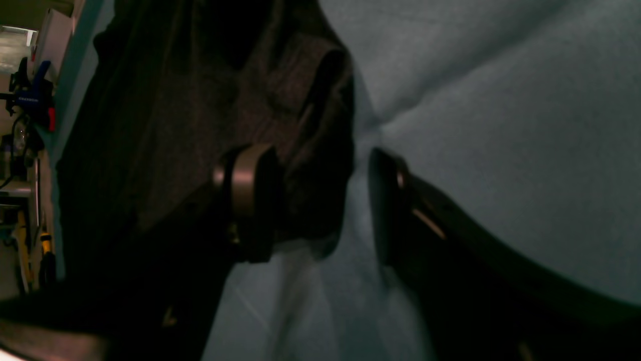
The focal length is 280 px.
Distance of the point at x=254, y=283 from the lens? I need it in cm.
Roughly 16.9 cm.
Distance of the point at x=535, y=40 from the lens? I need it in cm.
Roughly 8.9 cm.
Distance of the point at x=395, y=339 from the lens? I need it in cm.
Roughly 11.6 cm.
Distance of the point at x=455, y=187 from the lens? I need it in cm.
Roughly 10.4 cm.
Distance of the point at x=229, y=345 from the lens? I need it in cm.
Roughly 19.3 cm.
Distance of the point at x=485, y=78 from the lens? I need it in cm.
Roughly 9.8 cm.
